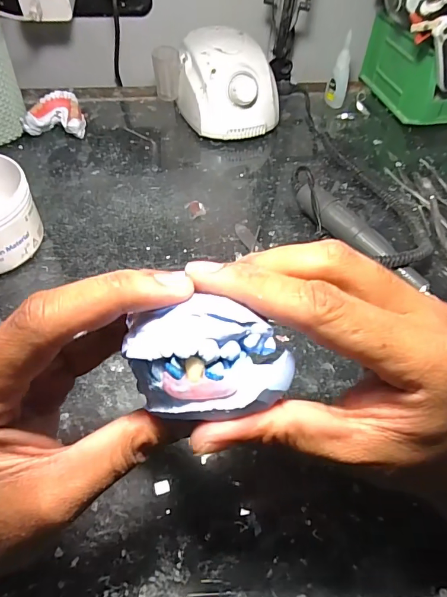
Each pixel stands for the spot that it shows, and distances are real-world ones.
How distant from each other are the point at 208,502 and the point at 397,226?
1.003 ft

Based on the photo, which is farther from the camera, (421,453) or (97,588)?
(97,588)

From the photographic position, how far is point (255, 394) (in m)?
0.136

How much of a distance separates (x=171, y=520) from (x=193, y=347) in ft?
0.487

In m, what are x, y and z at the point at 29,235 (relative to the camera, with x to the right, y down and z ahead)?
(-0.162, -0.053, 0.334)

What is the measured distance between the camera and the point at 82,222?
38.1cm

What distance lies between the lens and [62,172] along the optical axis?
427 mm

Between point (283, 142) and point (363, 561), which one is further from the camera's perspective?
point (283, 142)

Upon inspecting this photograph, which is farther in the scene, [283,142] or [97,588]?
[283,142]

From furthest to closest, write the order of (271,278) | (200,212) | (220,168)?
(220,168), (200,212), (271,278)

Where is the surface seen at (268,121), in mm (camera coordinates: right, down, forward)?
(53, -206, 468)

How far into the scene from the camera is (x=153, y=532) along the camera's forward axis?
225mm

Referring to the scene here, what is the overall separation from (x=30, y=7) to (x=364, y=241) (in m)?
0.424

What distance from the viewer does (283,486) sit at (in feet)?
0.800

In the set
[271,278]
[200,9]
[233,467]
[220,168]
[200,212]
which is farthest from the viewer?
[200,9]

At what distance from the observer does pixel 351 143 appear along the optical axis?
19.08 inches

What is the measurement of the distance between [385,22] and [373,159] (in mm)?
216

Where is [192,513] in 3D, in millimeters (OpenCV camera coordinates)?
(-18, 124, 232)

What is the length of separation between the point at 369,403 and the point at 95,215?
32.0cm

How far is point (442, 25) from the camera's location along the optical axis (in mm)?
398

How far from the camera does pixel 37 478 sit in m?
0.142

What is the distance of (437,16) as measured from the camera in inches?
15.78

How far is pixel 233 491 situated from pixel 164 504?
0.041 meters
